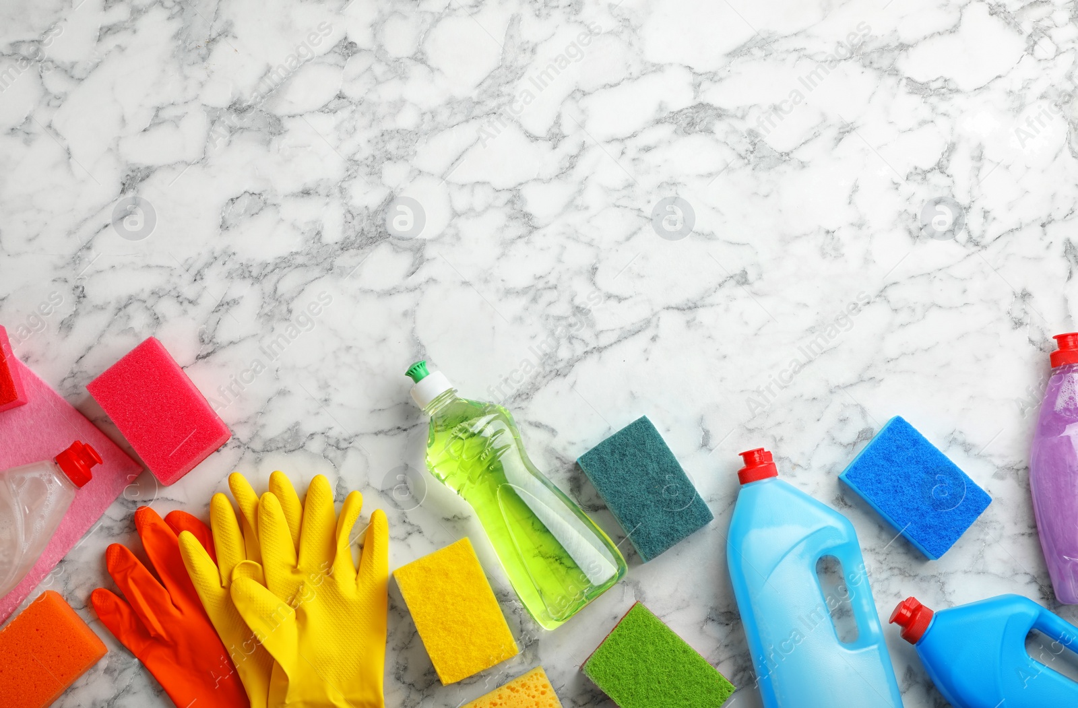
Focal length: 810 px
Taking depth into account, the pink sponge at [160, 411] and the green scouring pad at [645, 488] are 36.1 cm apart.
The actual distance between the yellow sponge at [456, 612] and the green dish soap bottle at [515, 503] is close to 8.8 cm.
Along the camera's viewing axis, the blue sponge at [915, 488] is 61.1 cm out.
